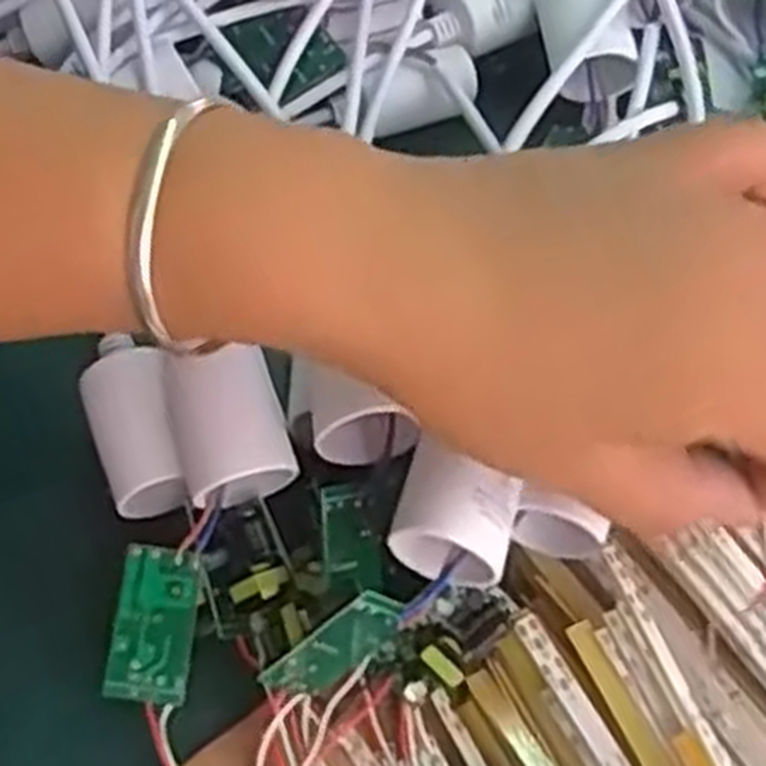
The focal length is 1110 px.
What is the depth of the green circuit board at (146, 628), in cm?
29.3
